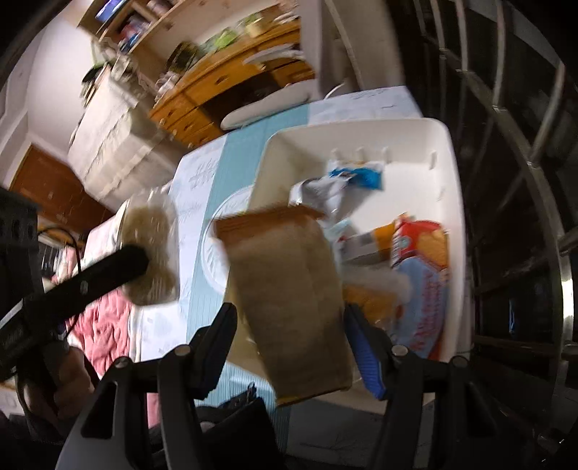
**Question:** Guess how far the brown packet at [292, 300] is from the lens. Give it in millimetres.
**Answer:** 113 millimetres

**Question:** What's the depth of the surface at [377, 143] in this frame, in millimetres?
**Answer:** 266 millimetres

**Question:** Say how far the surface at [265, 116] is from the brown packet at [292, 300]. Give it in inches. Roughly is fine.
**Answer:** 20 inches

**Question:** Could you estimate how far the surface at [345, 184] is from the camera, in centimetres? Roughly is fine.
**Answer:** 28 centimetres

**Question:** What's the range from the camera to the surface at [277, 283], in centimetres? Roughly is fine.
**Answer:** 11 centimetres

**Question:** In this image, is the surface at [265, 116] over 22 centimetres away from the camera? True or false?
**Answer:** true

